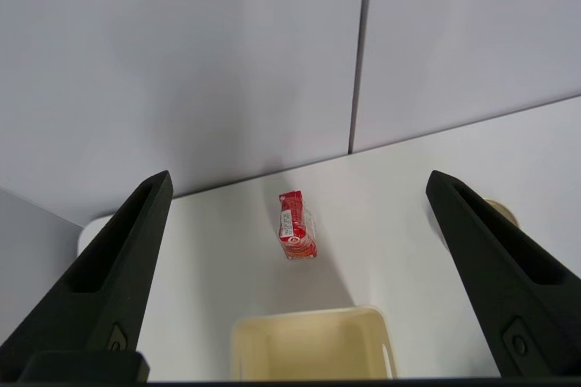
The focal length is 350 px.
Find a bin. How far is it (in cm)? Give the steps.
Location: (310, 344)
Endpoints: (231, 345), (390, 343)
Apparent size = sqrt((390 - 231)^2 + (345 - 343)^2) = 159 px
Real size ≈ 12.3 cm
Distance = focal length * real size / apparent size = 350 * 12.3 / 159 = 27.1 cm
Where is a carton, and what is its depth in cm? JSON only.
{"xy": [296, 226], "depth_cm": 33.5}
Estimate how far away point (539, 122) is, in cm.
44.0
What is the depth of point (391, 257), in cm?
39.7
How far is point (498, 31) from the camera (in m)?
0.315
